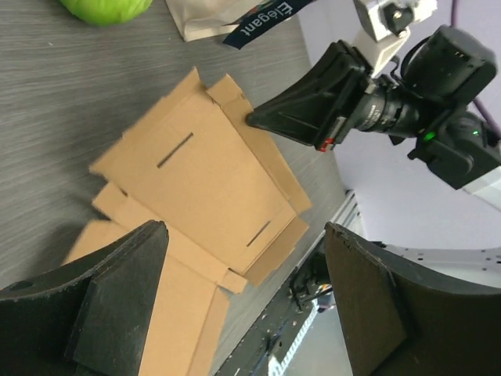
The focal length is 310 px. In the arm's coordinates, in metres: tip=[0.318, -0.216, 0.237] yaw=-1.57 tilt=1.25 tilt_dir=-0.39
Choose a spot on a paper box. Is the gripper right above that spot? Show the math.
Paper box: at (196, 172)
Going straight down, the gripper lands at: (70, 238)
Gap right in the image ≈ 0.096 m
Gap up in the image ≈ 0.073 m
Image right, in the arm's axes = (cos(yaw), sin(yaw)) = (cos(-1.57), sin(-1.57)) = (0.001, -1.000)
Image up, in the arm's axes = (-sin(yaw), cos(yaw)) = (1.000, 0.001)
Move = gap right * image right + gap up * image up = 0.096 * (0.001, -1.000) + 0.073 * (1.000, 0.001) = (0.073, -0.096) m
Goal = tip + move = (0.318, -0.216) + (0.073, -0.096) = (0.391, -0.312) m
Distance to move = sqrt(0.073^2 + (-0.096)^2) = 0.121 m
Lined up (within 0.02 m)? 0.121 >= 0.02, so no
